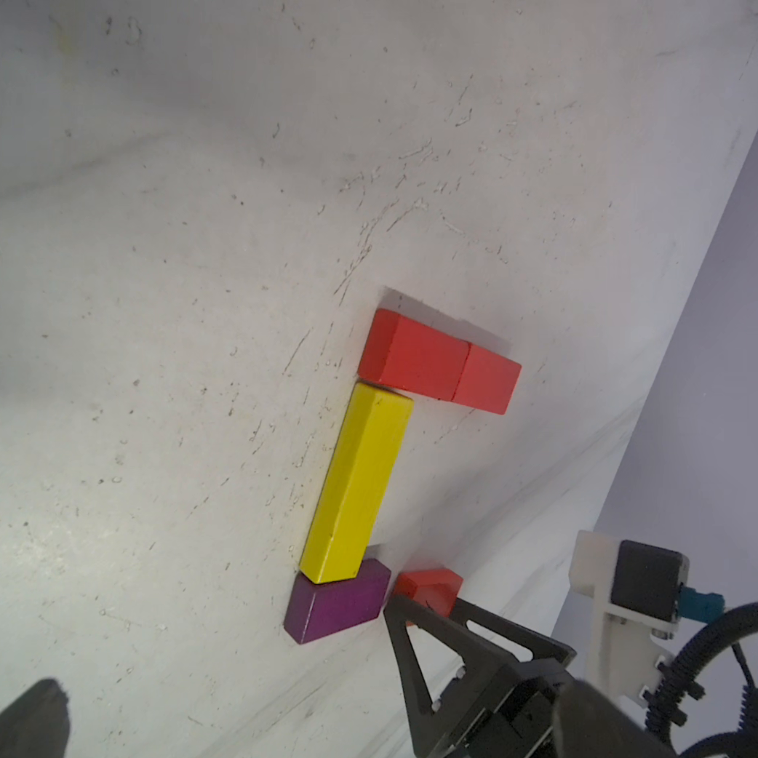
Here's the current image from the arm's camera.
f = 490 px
<question>Please estimate the real-world length of the yellow block at 379,410, taking its longest visible dimension.
A. 5.0 in B. 3.5 in C. 10.0 in D. 7.0 in</question>
<answer>B</answer>
<question>Please report the distance between the lens and the yellow block at 379,410.
A. 8.6 in B. 4.7 in</question>
<answer>A</answer>
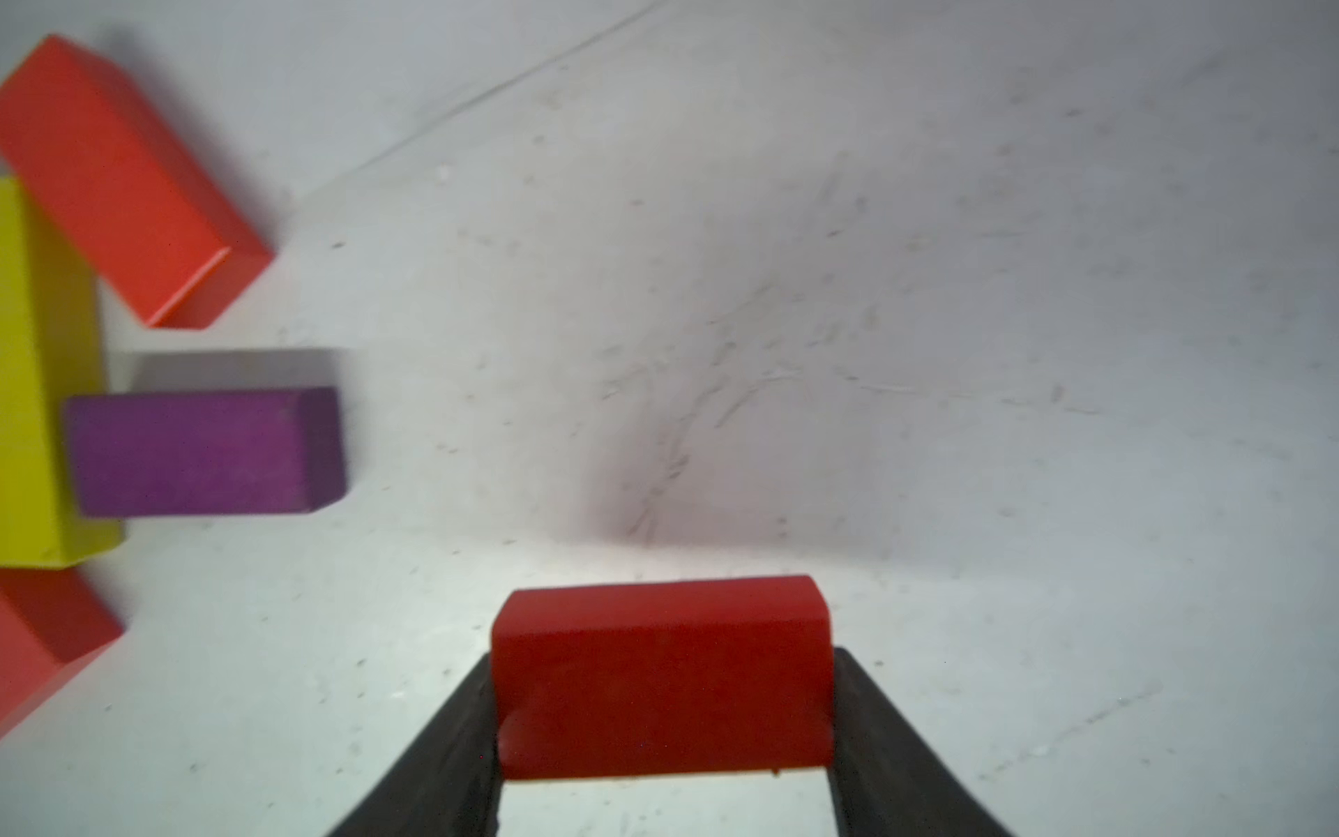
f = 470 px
<question>Please estimate the real-world length of the red block at 644,678, taking its longest visible dimension.
A. 2.4 in B. 1.0 in C. 1.6 in</question>
<answer>A</answer>
<question>Please report the distance between the lens and the purple block at 178,451.
A. 4.6 in B. 20.6 in C. 9.7 in</question>
<answer>A</answer>
